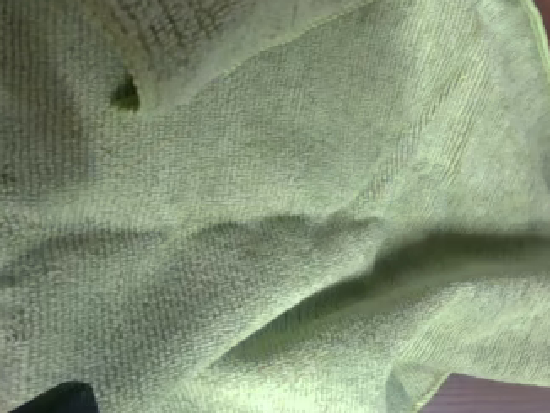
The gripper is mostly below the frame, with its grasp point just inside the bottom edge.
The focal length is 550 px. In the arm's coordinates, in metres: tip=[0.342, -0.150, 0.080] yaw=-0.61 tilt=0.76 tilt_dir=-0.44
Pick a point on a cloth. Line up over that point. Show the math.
Cloth: at (269, 154)
Spot straight below the gripper: (134, 255)
Error right in the picture: about 0.046 m
Error up in the picture: about 0.022 m
Picture right, in the arm's axes = (cos(yaw), sin(yaw)) = (cos(-0.61), sin(-0.61)) = (0.820, -0.573)
Picture up, in the arm's axes = (-sin(yaw), cos(yaw)) = (0.573, 0.820)
Move = error right * picture right + error up * picture up = 0.046 * (0.820, -0.573) + 0.022 * (0.573, 0.820) = (0.050, -0.008) m
New position = tip + move = (0.342, -0.150) + (0.050, -0.008) = (0.392, -0.158) m
Length of the move = sqrt(0.050^2 + (-0.008)^2) = 0.051 m
Lined up before the move (within 0.02 m)? 0.051 >= 0.02, so no
